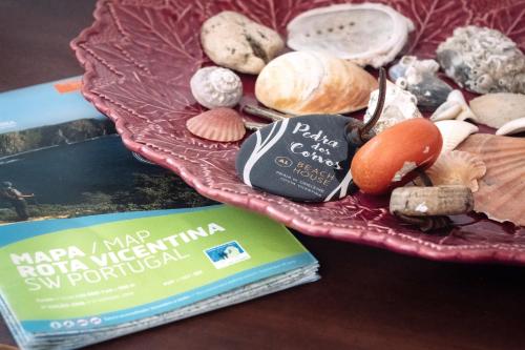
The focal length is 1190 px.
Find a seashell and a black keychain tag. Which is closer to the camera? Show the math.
Seashell: pixel (313, 84), depth ~ 62.7 cm
Black keychain tag: pixel (306, 155), depth ~ 56.5 cm
Depths: 56.5 < 62.7
Closer: black keychain tag
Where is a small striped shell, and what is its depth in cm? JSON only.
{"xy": [458, 169], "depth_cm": 56.4}
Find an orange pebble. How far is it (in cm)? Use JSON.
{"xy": [396, 156], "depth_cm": 53.5}
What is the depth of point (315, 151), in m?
0.567
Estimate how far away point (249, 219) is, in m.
0.567
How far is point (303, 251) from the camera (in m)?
0.551
